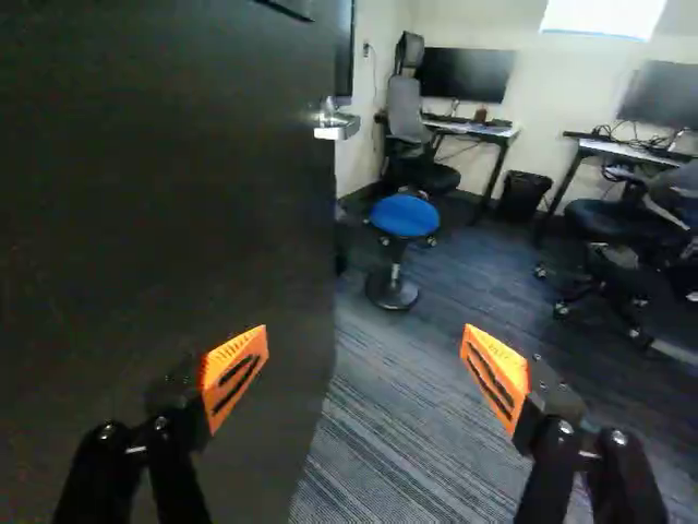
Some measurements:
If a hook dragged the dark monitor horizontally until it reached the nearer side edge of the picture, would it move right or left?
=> right
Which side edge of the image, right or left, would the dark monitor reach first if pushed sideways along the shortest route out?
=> right
